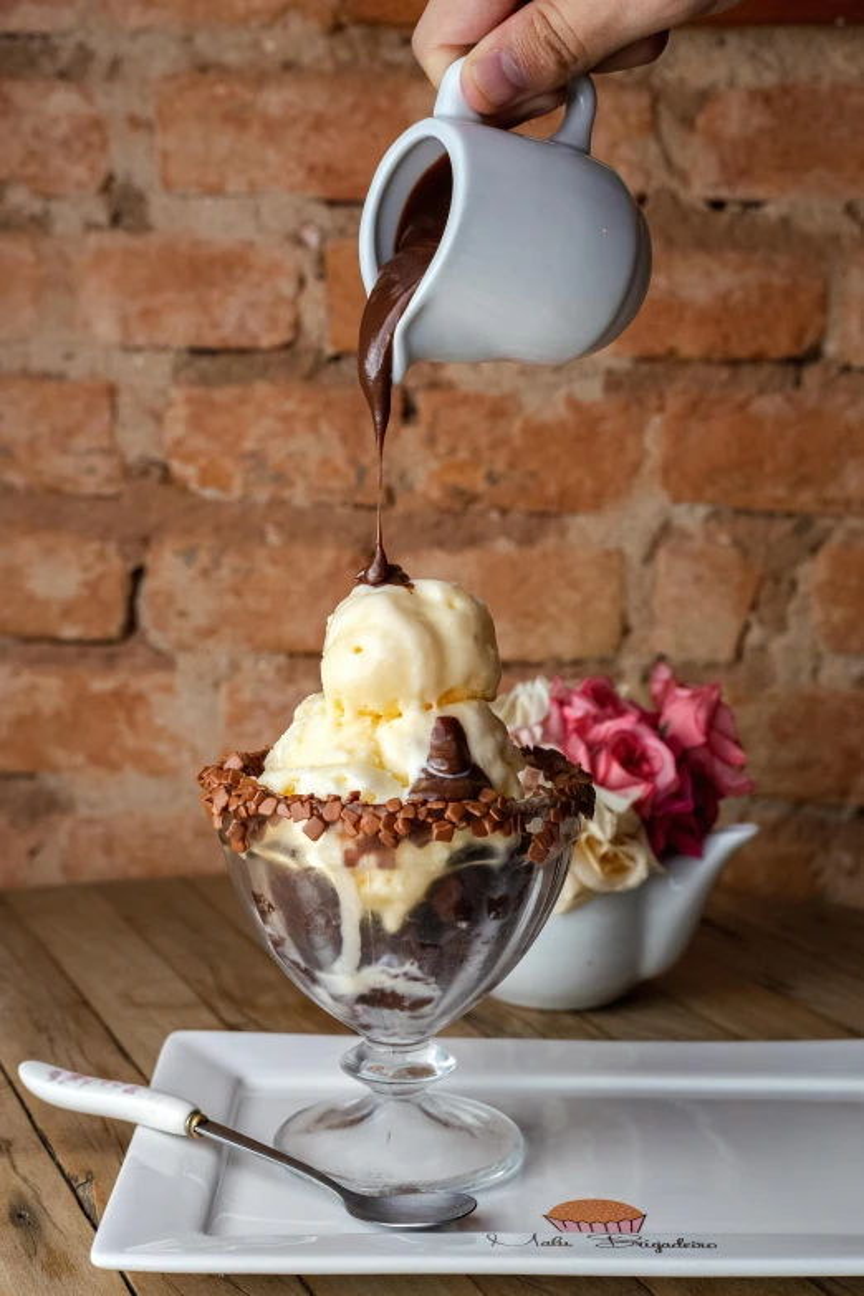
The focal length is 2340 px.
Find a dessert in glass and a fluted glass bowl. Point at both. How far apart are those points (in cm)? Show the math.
Dessert in glass: at (398, 871), depth ≈ 69.1 cm
Fluted glass bowl: at (404, 972), depth ≈ 71.2 cm
Gap across the image ≈ 3.3 cm
Depth gap = 71.2 − 69.1 = 2.1 cm
Distance = √(gap across the image² + depth gap²) = √(3.3² + 2.1²) = 3.9 cm
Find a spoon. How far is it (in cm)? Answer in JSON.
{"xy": [211, 1129], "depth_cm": 71.7}
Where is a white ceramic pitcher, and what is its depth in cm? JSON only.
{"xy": [512, 239], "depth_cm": 74.2}
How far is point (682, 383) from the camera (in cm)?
108.9
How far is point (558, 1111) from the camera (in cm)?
77.1
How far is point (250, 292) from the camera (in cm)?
108.8
